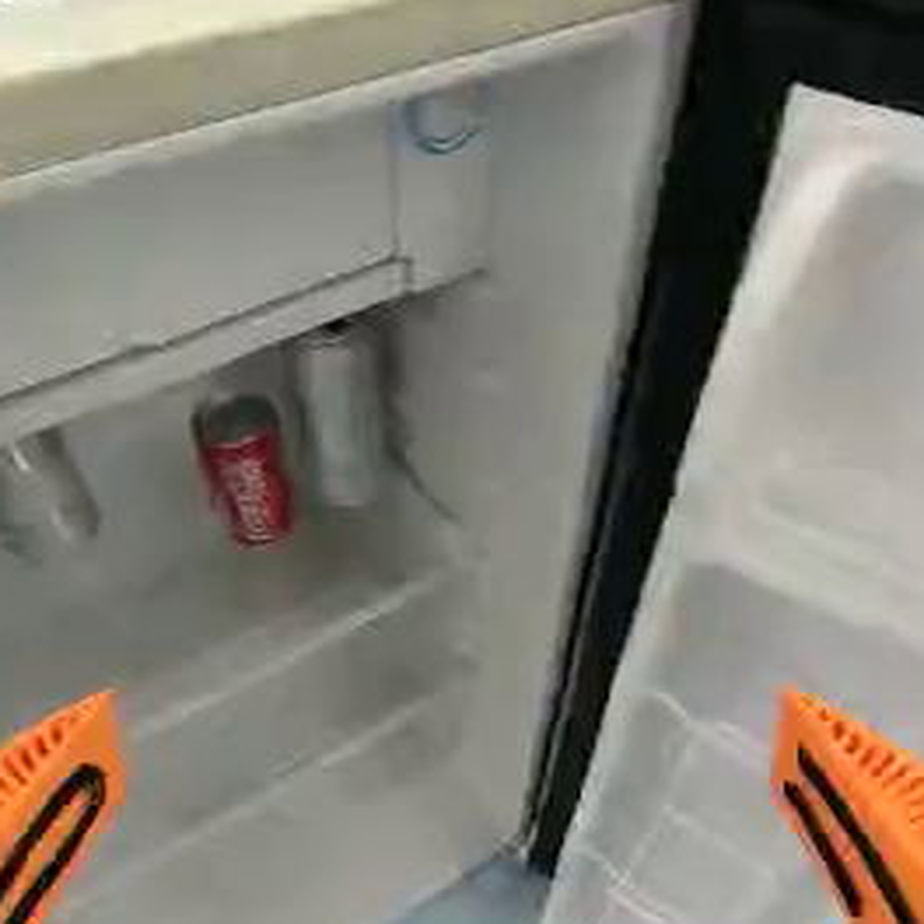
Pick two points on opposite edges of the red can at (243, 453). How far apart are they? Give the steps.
Real size: about 10.5 cm
Edge pixels: (227, 401), (271, 541)
Size in the image = sqrt((271 - 227)^2 + (541 - 401)^2) = 147 px
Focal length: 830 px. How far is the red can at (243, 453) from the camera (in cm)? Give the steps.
Distance from the camera = focal length * real size / size in the image = 830 * 10.5 / 147 = 59.3 cm
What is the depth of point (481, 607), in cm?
64.9
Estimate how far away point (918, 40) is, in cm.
23.4
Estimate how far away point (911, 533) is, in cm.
33.0
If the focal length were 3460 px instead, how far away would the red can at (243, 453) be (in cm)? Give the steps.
Distance from the camera = focal length * real size / size in the image = 3460 * 10.5 / 147 = 247.1 cm
